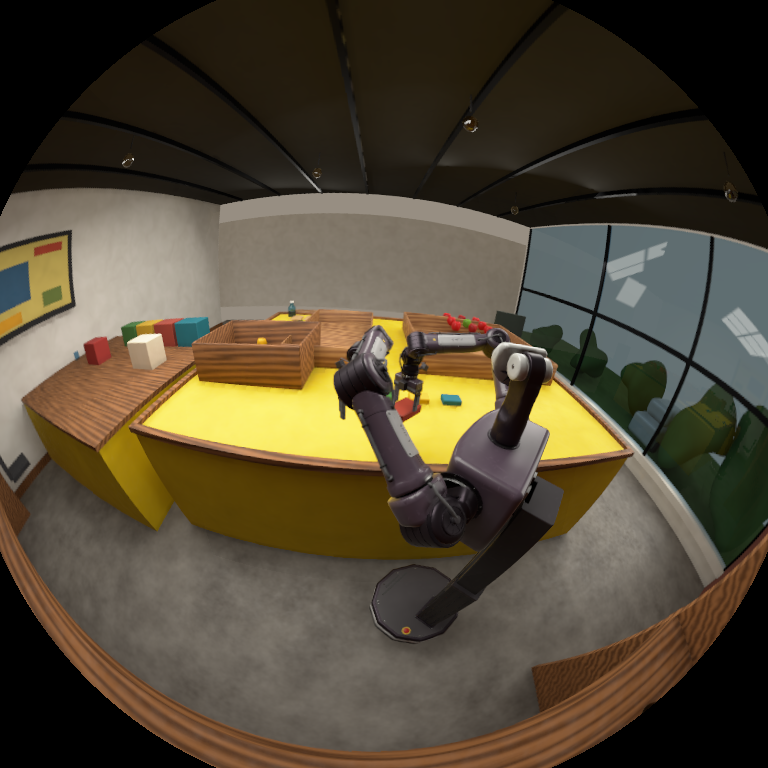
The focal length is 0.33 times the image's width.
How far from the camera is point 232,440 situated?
3.553ft

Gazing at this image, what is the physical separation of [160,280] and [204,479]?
490.7 centimetres

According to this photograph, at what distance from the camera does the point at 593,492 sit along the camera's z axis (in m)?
1.321

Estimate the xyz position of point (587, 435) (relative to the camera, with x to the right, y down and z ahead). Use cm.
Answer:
(145.2, 36.8, 136.7)

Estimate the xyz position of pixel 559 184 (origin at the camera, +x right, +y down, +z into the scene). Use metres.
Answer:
(2.447, -2.782, 2.115)

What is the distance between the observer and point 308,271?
8202 millimetres

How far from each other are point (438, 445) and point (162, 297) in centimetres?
573.0

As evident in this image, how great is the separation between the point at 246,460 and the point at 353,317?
2380mm

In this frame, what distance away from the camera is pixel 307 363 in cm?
167.4

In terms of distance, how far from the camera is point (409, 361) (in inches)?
35.62

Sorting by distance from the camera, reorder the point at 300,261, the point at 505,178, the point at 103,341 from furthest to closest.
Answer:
the point at 300,261
the point at 505,178
the point at 103,341

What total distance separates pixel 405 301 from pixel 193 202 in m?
7.489

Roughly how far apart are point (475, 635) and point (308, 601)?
111.5 cm

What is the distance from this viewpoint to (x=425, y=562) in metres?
1.510

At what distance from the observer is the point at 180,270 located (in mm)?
3905

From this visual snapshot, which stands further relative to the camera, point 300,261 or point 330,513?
point 300,261

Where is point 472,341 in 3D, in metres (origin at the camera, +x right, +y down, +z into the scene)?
(0.303, -0.145, 0.820)

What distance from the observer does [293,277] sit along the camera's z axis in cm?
827.0

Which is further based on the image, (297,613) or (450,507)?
(297,613)

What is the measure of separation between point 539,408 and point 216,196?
7.073m

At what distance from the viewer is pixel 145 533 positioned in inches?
45.41

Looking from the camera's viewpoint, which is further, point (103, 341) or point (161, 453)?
point (103, 341)

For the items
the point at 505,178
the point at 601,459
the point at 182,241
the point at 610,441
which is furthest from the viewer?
the point at 182,241
